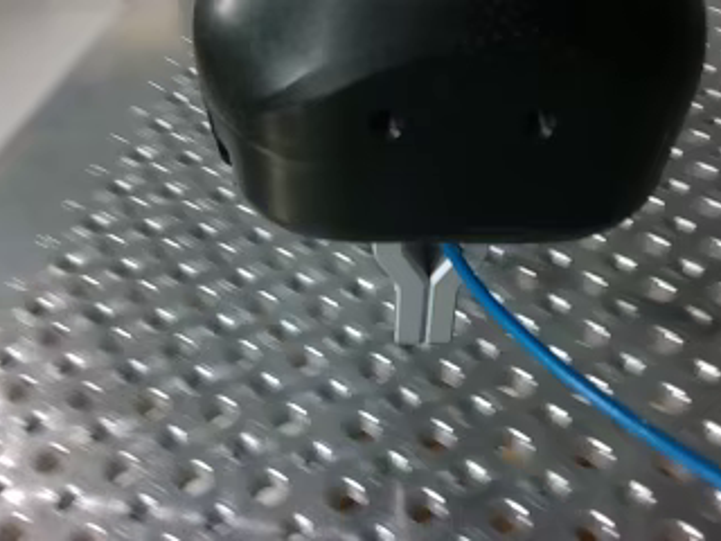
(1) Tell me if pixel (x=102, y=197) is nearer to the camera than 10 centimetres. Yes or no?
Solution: no
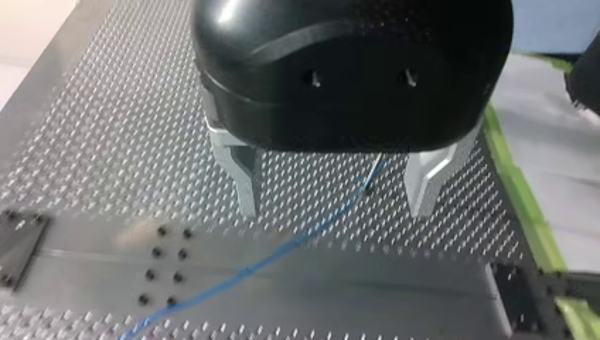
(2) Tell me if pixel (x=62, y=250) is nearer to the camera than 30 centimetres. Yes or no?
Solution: no
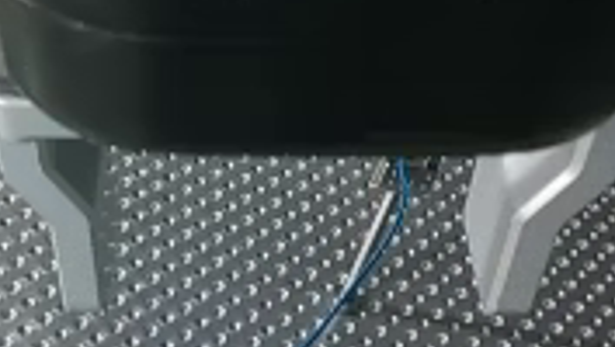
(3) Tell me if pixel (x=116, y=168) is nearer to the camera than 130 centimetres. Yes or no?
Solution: yes
